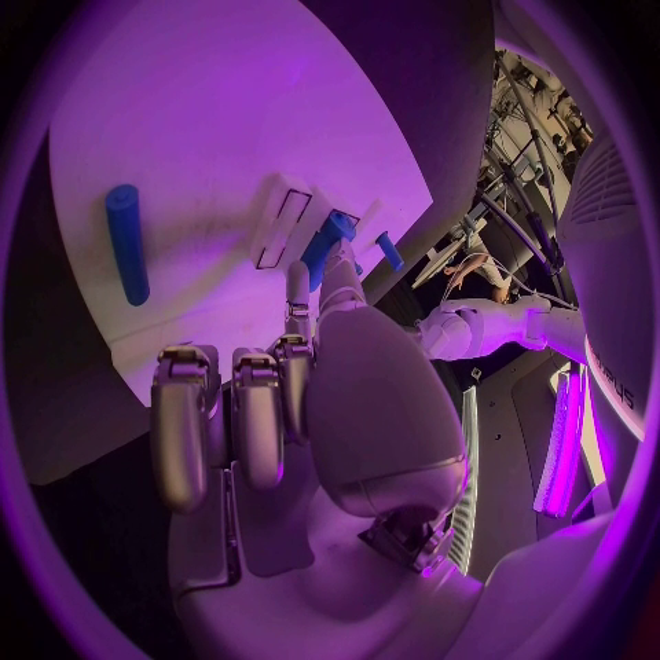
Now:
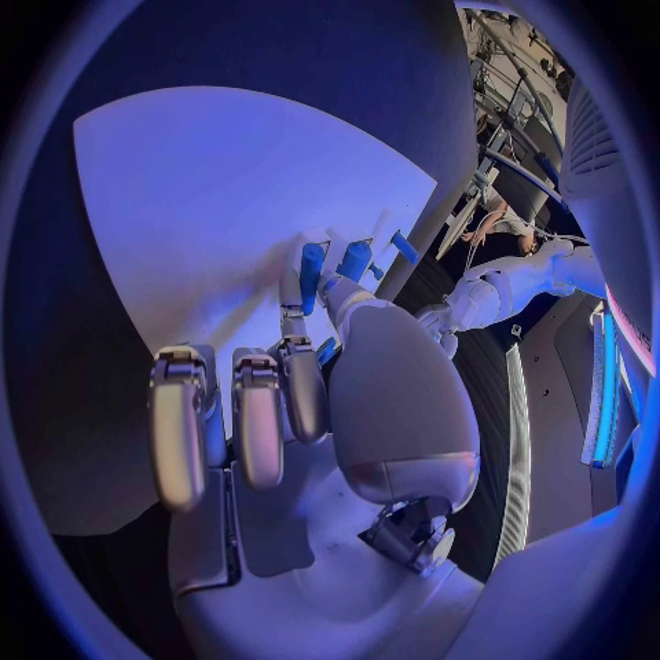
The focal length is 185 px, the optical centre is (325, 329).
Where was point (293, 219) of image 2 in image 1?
[275, 152]
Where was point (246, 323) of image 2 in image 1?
[195, 269]
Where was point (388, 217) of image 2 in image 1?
[380, 211]
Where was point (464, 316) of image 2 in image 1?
[433, 345]
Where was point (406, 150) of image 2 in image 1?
[413, 144]
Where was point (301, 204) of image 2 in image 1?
[288, 138]
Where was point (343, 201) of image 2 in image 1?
[336, 161]
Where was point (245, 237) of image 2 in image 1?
[211, 146]
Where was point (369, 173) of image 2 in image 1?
[371, 146]
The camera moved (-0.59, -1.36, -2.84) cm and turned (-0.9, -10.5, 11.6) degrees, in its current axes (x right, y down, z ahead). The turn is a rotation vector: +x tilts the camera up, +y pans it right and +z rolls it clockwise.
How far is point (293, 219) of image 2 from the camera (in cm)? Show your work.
Same point in image 1: (275, 152)
Lens distortion: too large to triangulate
Depth: about 11.1 cm
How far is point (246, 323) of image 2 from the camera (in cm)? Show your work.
Same point in image 1: (195, 269)
Lens distortion: too large to triangulate
Depth: about 14.4 cm
